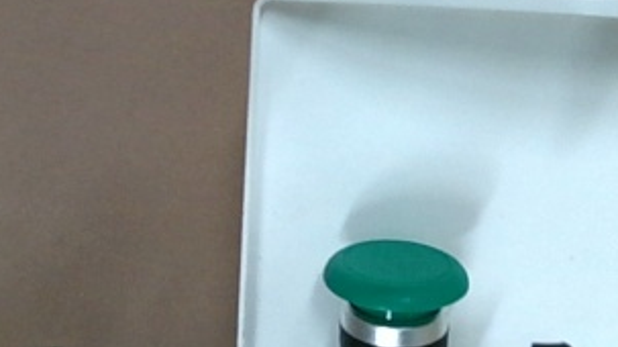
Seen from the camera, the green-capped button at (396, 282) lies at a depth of 8.9 inches.
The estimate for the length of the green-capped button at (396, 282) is 1.6 inches.
